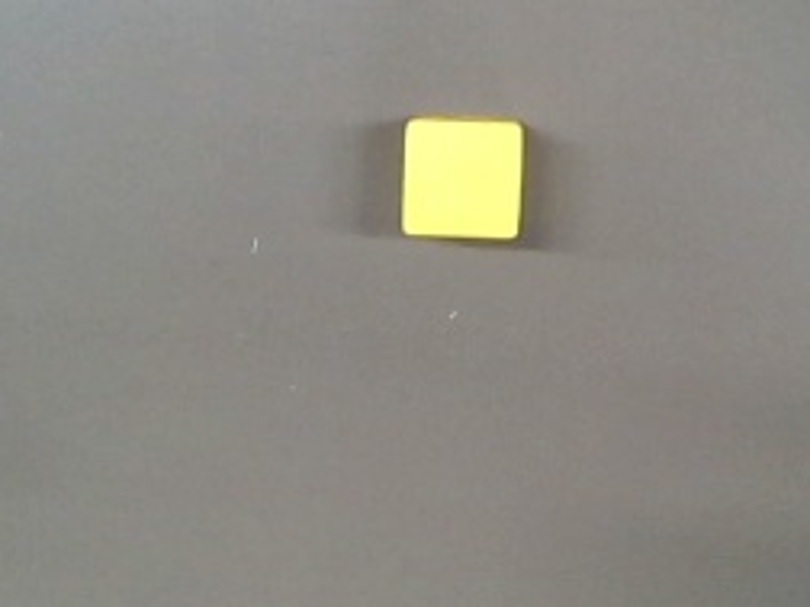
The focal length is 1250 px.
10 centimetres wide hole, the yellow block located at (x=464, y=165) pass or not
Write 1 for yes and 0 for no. 1
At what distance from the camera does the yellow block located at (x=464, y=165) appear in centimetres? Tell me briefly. Estimated at 52.9 centimetres.
